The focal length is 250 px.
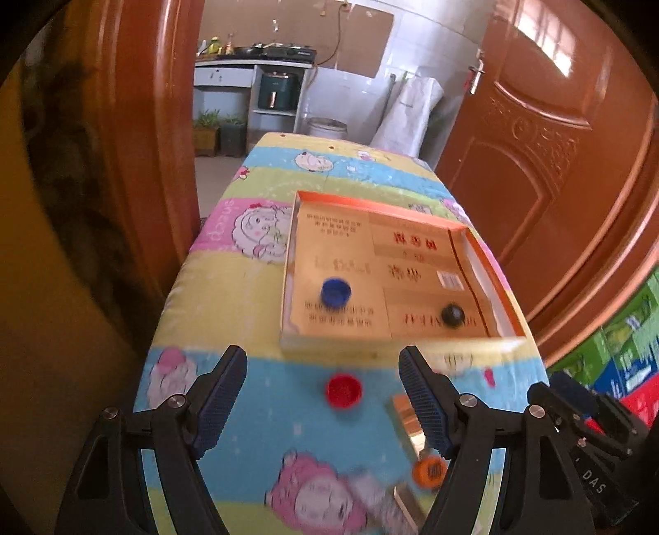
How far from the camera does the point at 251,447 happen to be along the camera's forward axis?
0.157 meters

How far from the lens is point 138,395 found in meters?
0.157

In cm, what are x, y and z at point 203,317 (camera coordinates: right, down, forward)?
(-11.7, 3.5, 22.2)

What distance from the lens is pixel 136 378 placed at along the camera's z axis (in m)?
0.195

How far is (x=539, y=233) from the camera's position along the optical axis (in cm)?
52.1

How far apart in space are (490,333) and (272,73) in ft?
5.964

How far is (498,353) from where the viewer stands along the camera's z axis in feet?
0.852

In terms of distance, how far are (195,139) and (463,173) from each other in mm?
1690

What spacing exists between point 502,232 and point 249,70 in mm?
1605

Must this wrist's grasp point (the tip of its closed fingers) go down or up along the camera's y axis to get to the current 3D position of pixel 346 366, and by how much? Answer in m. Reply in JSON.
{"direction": "down", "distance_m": 0.041}

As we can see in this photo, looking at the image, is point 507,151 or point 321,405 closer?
point 321,405

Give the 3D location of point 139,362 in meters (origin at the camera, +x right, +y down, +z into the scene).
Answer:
(-0.198, 0.086, 0.208)

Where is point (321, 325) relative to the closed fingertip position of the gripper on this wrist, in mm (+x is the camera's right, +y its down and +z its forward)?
(-4, 7, 110)

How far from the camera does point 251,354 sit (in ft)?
0.687

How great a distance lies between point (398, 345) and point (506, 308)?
0.645ft

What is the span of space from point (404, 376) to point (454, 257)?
0.316m

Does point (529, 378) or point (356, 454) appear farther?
point (529, 378)

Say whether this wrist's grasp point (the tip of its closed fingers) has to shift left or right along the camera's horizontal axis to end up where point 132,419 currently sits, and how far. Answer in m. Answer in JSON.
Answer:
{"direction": "left", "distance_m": 0.064}

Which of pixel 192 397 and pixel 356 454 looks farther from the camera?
pixel 356 454

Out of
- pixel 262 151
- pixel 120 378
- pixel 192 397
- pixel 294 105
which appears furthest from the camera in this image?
pixel 294 105

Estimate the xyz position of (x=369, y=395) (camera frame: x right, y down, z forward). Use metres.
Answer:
(0.039, 0.100, 0.205)

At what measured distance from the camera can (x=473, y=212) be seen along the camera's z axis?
0.826m

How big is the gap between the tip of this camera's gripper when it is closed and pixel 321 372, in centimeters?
9.2

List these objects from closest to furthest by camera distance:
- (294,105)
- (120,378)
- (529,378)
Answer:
1. (120,378)
2. (529,378)
3. (294,105)

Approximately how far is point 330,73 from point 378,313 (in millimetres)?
2054

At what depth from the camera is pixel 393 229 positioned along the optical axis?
0.361m

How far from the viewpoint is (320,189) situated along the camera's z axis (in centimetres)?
42.5
